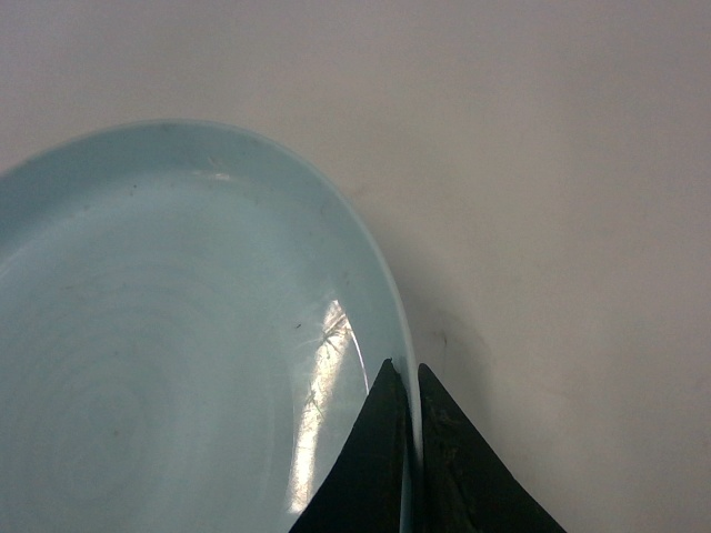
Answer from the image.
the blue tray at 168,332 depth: 13.1 cm
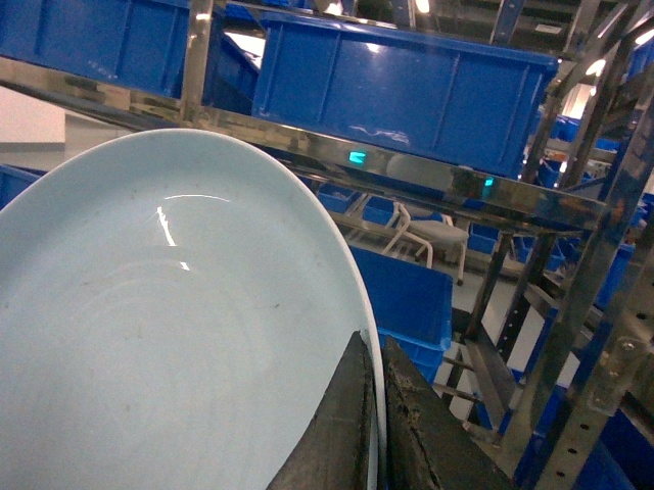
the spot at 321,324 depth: 11.0 cm
